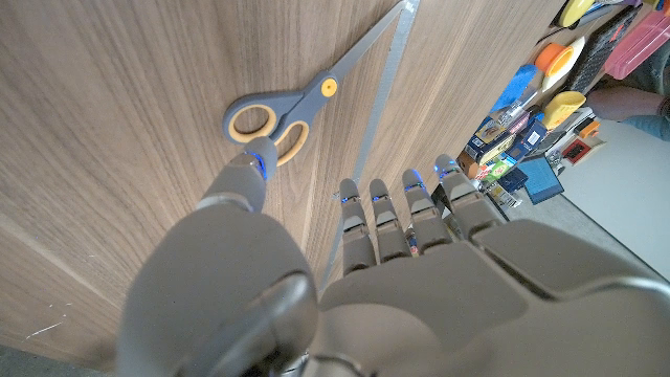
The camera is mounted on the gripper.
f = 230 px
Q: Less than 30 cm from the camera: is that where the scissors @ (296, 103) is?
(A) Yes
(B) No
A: (A)
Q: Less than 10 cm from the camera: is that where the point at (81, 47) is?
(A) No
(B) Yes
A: (A)
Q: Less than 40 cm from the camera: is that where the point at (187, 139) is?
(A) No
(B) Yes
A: (B)
